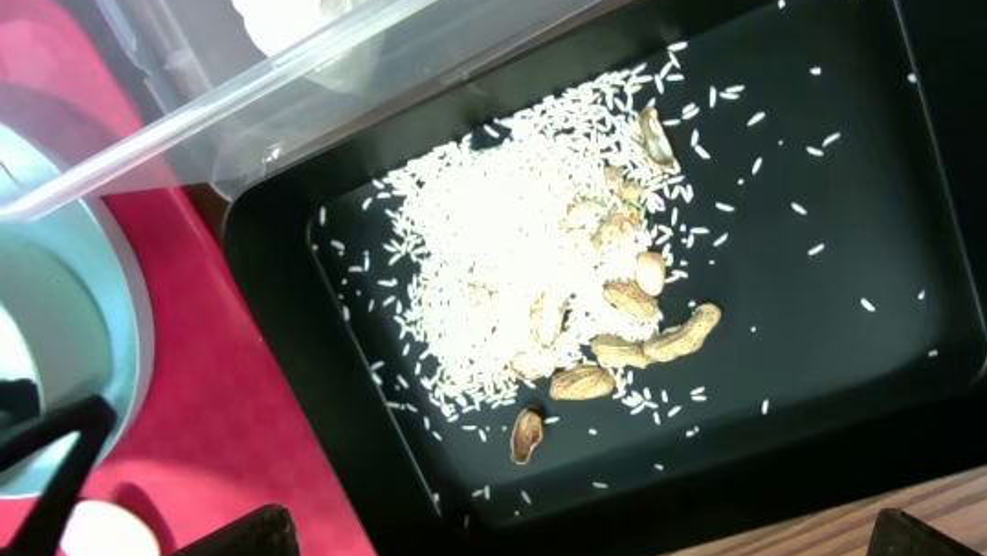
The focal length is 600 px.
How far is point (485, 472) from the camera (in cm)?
27.1
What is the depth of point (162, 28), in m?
0.235
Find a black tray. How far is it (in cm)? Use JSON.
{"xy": [890, 417], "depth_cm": 24.1}
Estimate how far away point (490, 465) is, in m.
0.269
